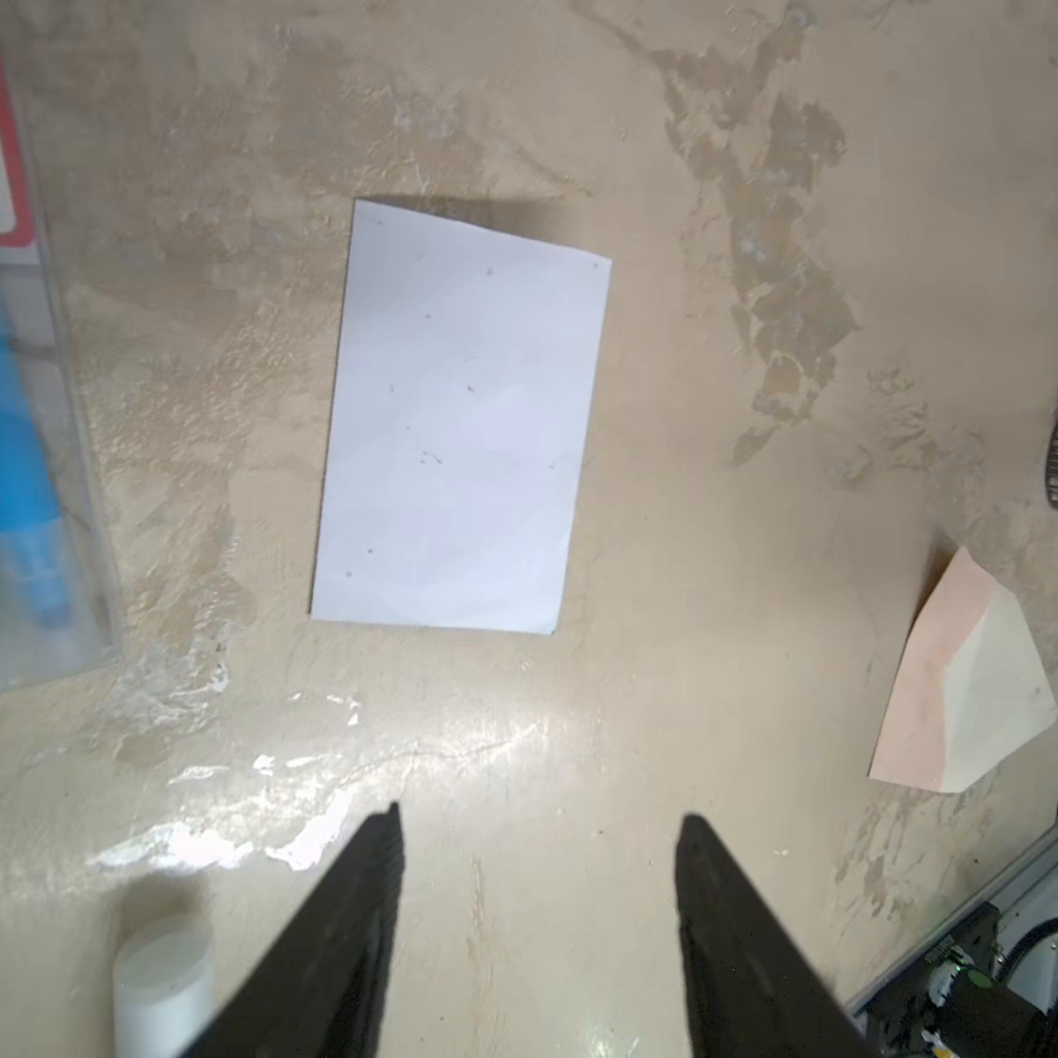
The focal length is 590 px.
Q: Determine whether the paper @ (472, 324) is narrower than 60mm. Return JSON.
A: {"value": false}
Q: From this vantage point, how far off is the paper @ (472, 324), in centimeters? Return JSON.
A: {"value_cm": 19.8}
